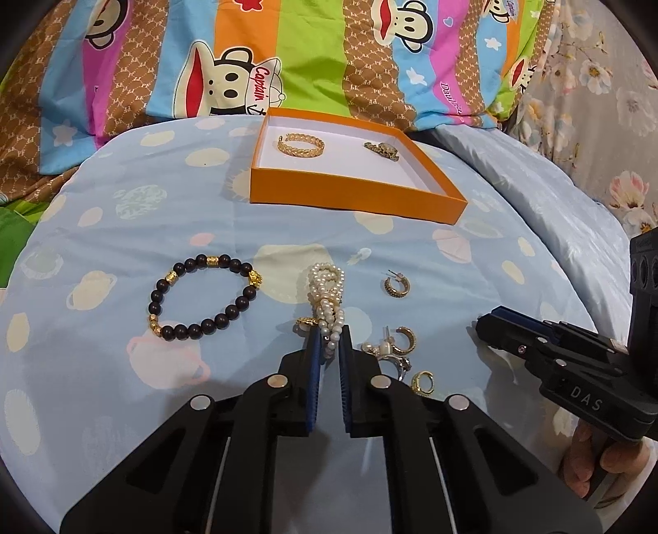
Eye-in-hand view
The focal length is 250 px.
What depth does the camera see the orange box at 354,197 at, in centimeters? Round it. 20
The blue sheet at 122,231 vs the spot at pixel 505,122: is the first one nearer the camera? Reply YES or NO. YES
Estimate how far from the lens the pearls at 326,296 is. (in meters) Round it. 0.14
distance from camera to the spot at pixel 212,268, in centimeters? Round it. 15
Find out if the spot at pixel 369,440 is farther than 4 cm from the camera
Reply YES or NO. YES
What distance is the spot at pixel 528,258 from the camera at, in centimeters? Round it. 25
